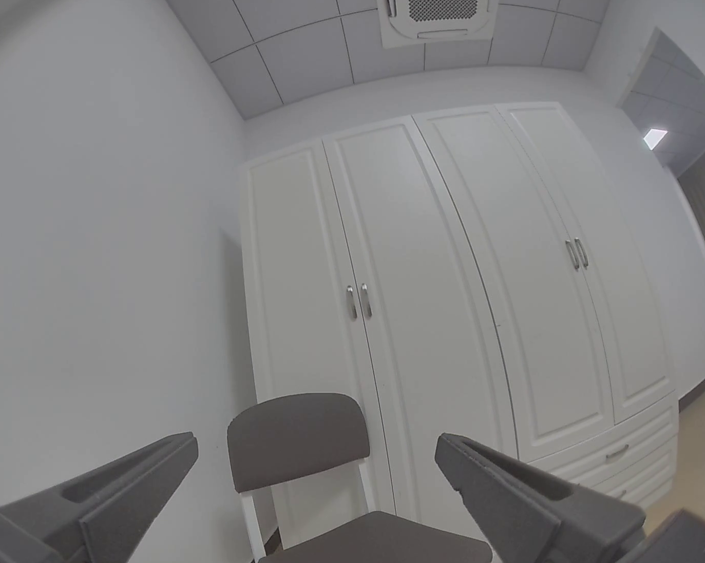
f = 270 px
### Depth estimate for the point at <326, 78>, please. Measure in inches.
72.6 inches, roughly.

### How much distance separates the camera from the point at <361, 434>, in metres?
Looks like 0.675 metres.

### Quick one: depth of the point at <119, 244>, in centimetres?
I'd estimate 60.7 centimetres.

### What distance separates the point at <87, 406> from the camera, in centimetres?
About 37.8 centimetres from the camera.

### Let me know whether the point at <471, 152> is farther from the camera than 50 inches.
No

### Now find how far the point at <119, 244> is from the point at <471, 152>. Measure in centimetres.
It's about 126.2 centimetres.

